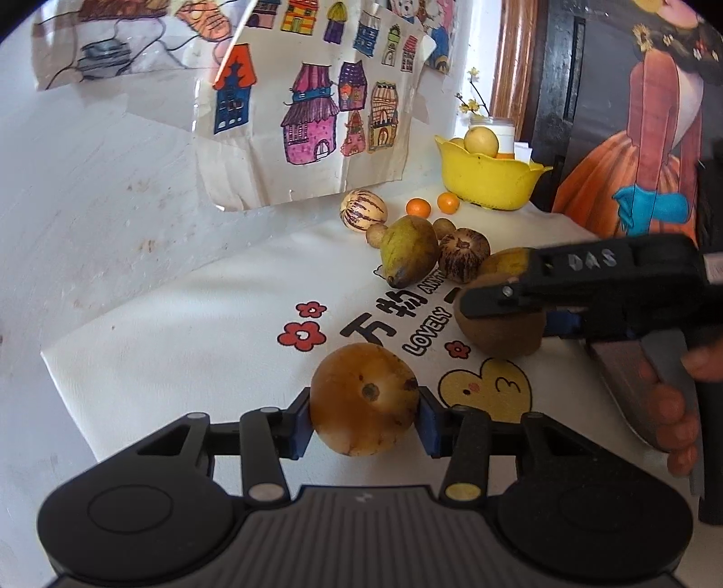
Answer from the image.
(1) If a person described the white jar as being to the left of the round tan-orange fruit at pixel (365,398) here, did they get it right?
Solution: No.
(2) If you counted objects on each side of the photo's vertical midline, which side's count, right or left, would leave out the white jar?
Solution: Left.
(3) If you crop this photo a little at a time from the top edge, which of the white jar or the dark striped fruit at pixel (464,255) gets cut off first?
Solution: The white jar.
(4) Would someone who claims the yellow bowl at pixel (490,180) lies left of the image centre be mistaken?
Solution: Yes.
